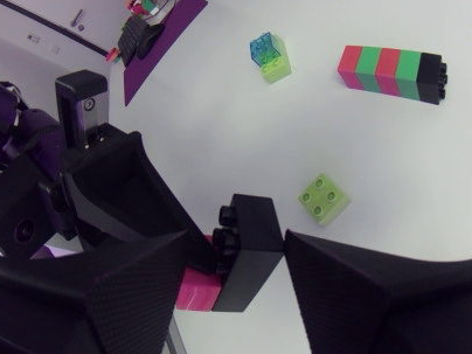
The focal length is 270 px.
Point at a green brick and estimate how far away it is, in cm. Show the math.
Location: (325, 200)
Opposite edges: (309, 213), (336, 186)
Span in pixels = √((336 − 309)² + (213 − 186)²) = 38 px
Actual span ≈ 3.1 cm
Depth = focal length × actual span / span in pixels = 270 × 3.1 / 38 = 22.0 cm
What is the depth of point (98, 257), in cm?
7.1
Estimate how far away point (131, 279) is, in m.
0.067
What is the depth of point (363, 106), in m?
0.227
